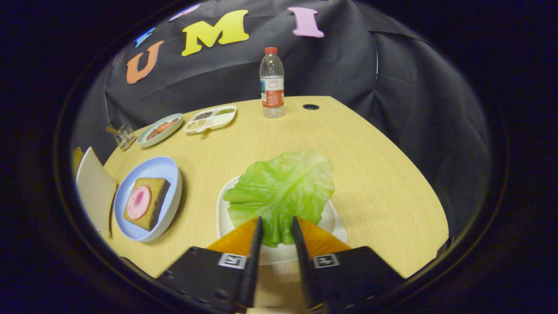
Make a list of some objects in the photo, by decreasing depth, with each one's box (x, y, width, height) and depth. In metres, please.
- white plate: [183, 105, 54, 28], 0.358 m
- clear plastic bottle: [259, 47, 25, 71], 0.275 m
- white plate: [217, 176, 130, 89], 0.141 m

